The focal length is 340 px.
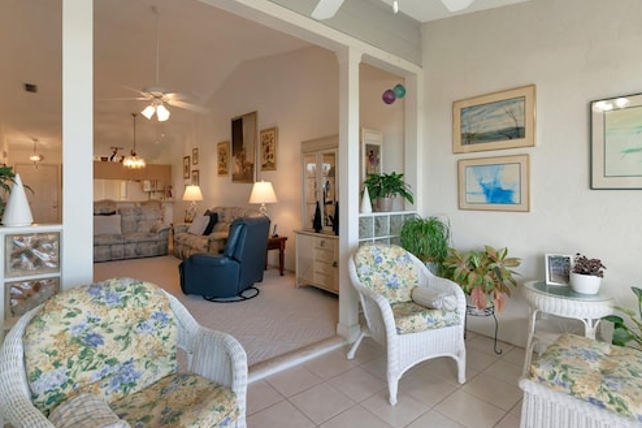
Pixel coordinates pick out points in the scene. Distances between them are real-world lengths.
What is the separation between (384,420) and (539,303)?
1.26 meters

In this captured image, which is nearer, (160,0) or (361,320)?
(361,320)

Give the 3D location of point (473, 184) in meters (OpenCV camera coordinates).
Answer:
(1.38, -0.28, 2.95)

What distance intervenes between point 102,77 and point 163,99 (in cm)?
228

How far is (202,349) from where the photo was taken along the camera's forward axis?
64.5 inches

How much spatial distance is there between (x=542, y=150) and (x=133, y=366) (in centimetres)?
298

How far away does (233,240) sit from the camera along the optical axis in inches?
159

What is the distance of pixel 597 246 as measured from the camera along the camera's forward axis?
2331mm

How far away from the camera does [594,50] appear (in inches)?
88.0

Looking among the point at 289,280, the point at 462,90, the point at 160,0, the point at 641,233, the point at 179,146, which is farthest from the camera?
the point at 179,146

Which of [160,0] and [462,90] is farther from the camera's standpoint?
[160,0]

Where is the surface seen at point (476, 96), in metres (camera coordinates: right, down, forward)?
(1.40, -1.05, 2.88)

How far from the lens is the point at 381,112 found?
3792 millimetres

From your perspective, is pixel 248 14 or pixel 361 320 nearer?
pixel 248 14

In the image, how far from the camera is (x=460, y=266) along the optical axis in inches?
105

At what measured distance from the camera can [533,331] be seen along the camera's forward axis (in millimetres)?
2343

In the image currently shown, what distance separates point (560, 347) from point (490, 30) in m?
2.53

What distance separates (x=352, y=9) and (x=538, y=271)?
8.59 ft

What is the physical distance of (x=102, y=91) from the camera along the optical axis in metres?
6.17

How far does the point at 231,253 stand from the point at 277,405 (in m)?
2.16

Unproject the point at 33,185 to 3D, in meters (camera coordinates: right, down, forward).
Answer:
(-8.07, -0.85, 9.92)

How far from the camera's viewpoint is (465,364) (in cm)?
251

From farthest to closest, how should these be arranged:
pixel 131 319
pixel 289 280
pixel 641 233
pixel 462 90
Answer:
pixel 289 280 > pixel 462 90 > pixel 641 233 > pixel 131 319
